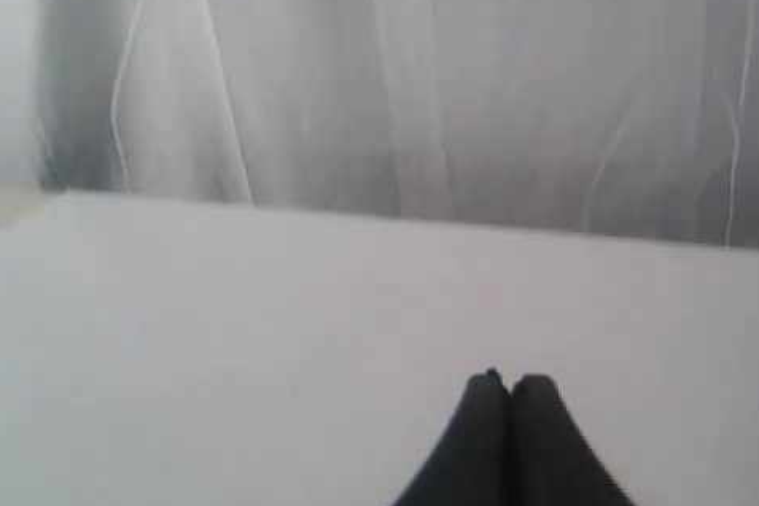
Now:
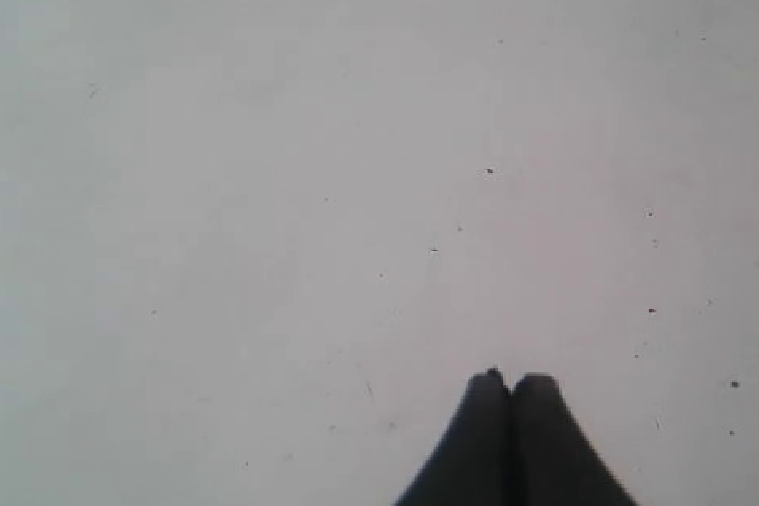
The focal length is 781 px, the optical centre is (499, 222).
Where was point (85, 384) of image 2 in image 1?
out of view
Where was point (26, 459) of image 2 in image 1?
out of view
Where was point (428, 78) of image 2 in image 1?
hidden
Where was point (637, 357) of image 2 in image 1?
out of view
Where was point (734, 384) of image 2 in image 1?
out of view
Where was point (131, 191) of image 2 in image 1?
out of view
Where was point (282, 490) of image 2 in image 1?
out of view
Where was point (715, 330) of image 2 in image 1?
out of view
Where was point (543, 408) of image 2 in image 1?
on the gripper
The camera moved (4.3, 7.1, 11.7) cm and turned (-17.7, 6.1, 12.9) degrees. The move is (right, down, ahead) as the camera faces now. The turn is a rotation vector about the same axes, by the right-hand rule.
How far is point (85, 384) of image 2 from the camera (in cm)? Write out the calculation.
Same point in image 1: out of view, so can't triangulate
Estimated depth ≈ 29.1 cm
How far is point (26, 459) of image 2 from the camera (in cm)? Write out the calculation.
Same point in image 1: out of view, so can't triangulate
Estimated depth ≈ 27.1 cm
